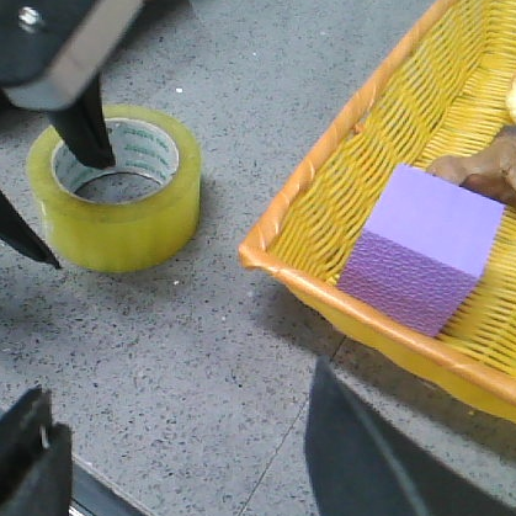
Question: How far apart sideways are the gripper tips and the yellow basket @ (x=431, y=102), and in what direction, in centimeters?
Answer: Right 18.6 cm.

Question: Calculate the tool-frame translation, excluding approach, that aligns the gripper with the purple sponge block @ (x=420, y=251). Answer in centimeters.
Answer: Right 11.8 cm and down 3.0 cm.

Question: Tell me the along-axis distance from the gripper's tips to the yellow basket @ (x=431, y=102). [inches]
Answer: 14.5 in.

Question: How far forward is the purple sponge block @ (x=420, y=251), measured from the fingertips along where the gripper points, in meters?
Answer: 0.187 m.

